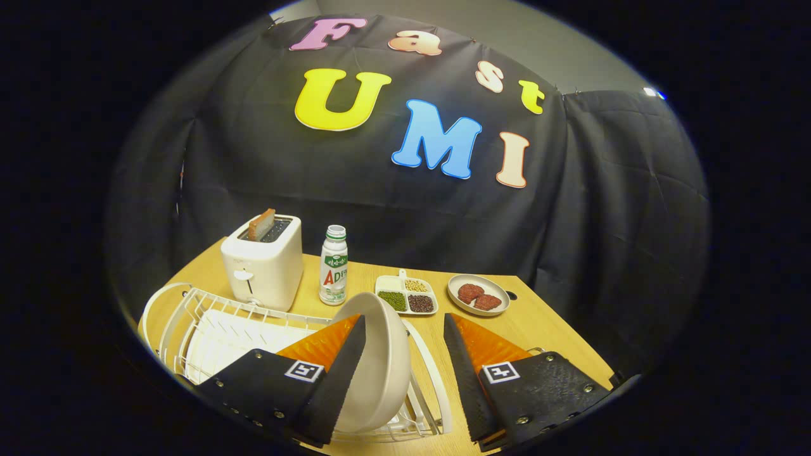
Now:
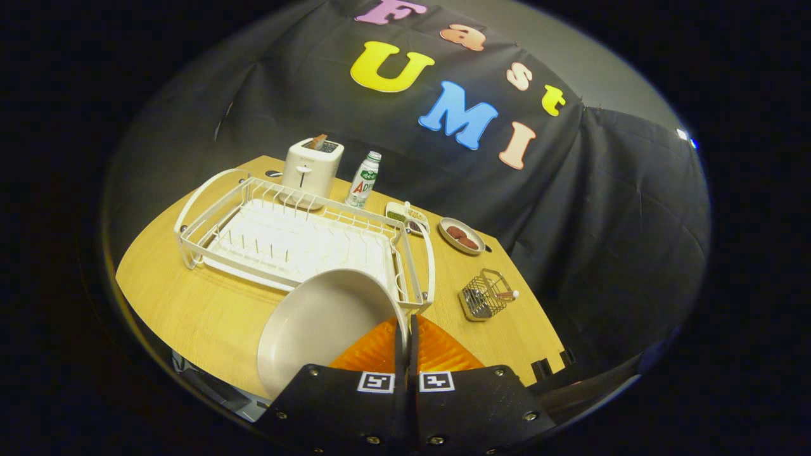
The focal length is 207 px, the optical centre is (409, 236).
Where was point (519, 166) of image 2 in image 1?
[522, 183]
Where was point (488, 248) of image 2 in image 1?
[511, 295]
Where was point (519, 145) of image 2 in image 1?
[515, 159]
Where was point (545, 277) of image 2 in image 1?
[579, 298]
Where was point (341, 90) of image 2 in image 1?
[291, 139]
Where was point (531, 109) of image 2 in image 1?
[514, 113]
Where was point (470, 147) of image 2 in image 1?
[461, 176]
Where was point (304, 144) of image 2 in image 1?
[240, 235]
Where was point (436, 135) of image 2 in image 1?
[418, 172]
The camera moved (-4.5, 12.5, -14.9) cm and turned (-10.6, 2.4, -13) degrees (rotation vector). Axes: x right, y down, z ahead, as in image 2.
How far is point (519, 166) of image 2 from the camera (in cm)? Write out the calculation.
Match in image 1: (522, 183)
Lens distortion: too large to triangulate
Depth ≈ 92.1 cm
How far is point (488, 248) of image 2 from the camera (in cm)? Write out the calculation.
Match in image 1: (511, 295)
Lens distortion: too large to triangulate
Depth ≈ 80.6 cm
